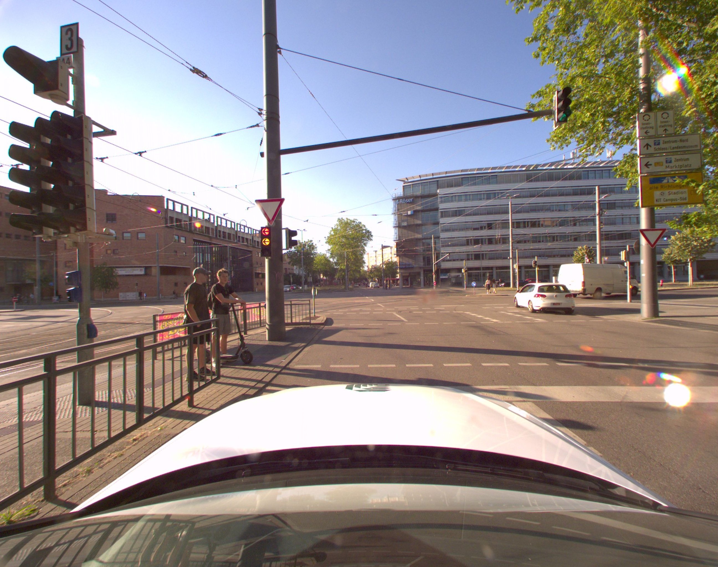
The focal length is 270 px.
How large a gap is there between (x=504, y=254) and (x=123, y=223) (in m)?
77.4

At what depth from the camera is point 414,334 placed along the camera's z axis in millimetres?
7937

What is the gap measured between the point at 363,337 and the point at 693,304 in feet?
56.8

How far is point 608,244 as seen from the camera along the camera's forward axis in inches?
2248

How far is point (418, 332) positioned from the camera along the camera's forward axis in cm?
823

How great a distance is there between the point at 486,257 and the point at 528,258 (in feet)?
28.6

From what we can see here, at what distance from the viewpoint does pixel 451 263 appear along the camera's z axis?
59.6 m

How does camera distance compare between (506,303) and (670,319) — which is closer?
(670,319)

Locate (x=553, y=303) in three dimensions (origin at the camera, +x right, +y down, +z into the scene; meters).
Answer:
(8.51, 0.96, 12.03)

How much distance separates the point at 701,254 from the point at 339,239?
60.7 metres

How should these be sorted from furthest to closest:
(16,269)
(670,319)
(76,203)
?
(16,269)
(670,319)
(76,203)

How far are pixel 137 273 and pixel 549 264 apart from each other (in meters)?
85.0

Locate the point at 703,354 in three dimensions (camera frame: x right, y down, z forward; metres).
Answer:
(6.90, 1.46, 5.45)

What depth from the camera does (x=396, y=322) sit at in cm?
1038

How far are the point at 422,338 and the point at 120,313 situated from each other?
22174mm

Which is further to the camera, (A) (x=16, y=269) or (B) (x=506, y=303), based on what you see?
(A) (x=16, y=269)

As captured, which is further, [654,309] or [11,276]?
[11,276]

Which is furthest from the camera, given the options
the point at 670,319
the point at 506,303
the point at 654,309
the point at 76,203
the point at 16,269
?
the point at 16,269

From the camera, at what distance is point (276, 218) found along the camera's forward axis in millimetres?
7546

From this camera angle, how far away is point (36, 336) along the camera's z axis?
10042mm

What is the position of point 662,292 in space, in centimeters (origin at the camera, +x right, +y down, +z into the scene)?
(2450, 88, 2204)

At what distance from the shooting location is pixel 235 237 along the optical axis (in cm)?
7737

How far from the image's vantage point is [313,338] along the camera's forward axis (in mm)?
7776
